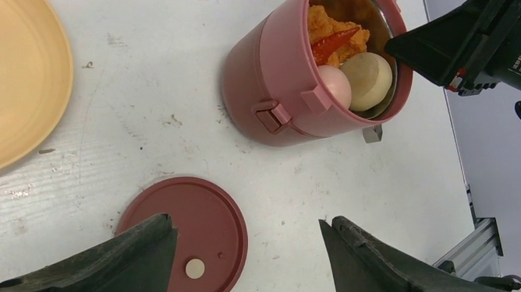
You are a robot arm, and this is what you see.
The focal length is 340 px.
From the camera's perspective, if the gripper moves sideways to knock the maroon lid aside, is the gripper side farthest from the maroon lid its left or right? Format: JSON
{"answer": "right"}
If the gripper's lateral error is its position minus the maroon lid's, with leftward positive in the camera view, is that error negative or positive? Format: JSON
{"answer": "negative"}
Would shoving the shallow yellow plate seen at column 3, row 69 leftward bring it closer to the middle of the picture? Format: JSON
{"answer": "no"}
